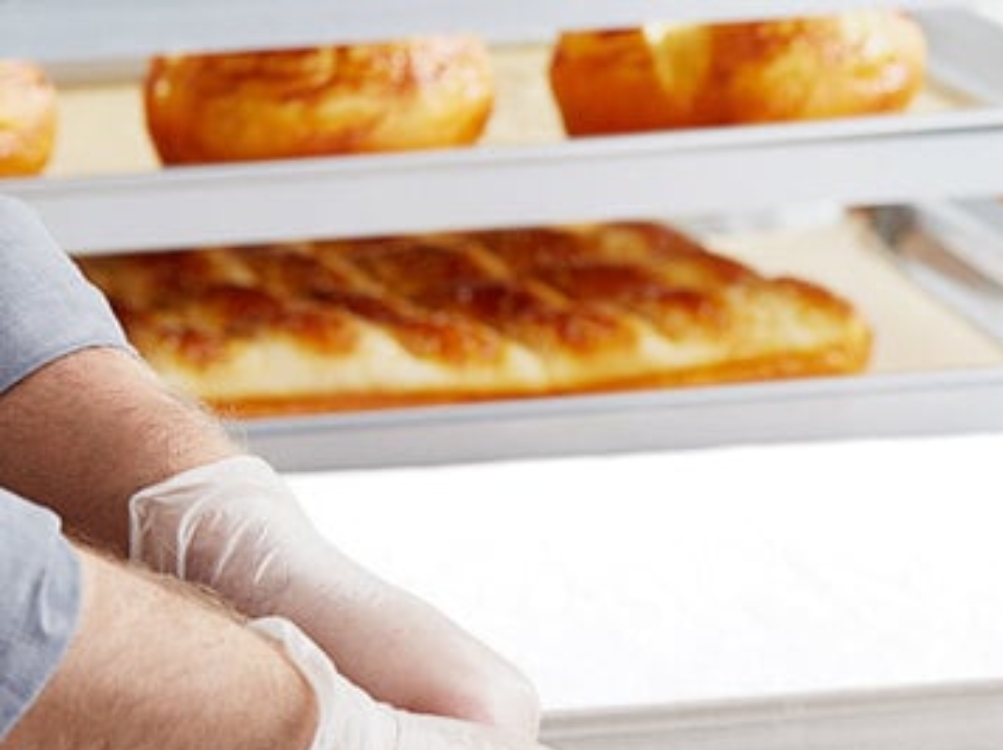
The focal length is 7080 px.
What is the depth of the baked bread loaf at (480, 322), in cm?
314.2
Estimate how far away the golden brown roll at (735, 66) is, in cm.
311.1
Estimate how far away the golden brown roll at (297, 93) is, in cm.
307.2
